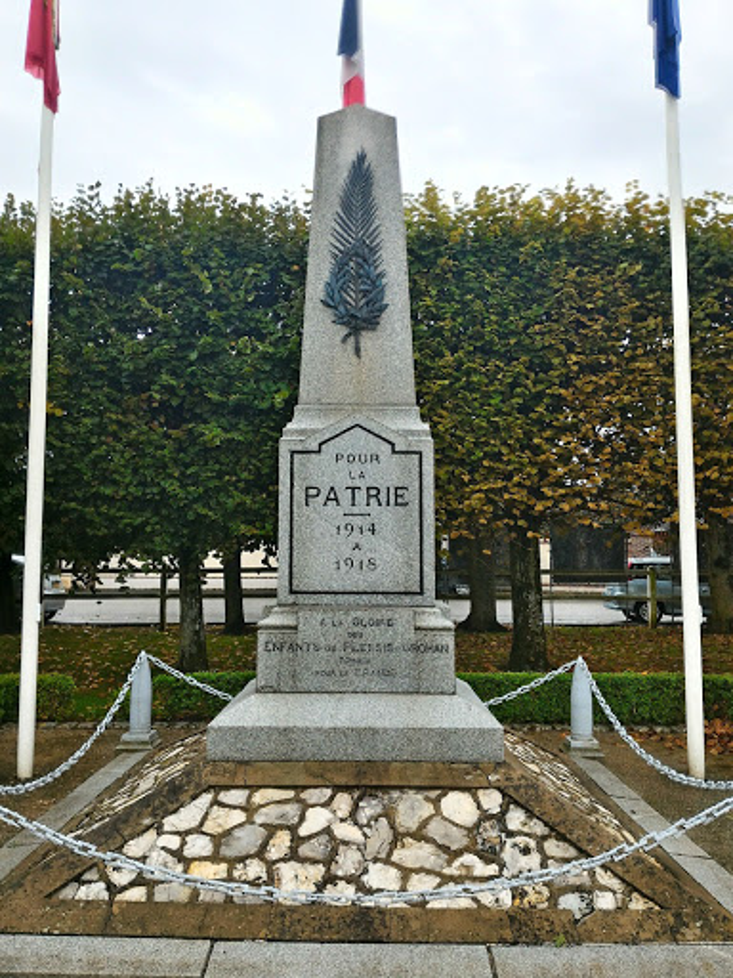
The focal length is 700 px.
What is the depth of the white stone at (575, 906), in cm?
421.5
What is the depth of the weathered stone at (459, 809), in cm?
470.3
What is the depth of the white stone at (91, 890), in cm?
429.3
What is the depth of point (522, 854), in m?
4.443
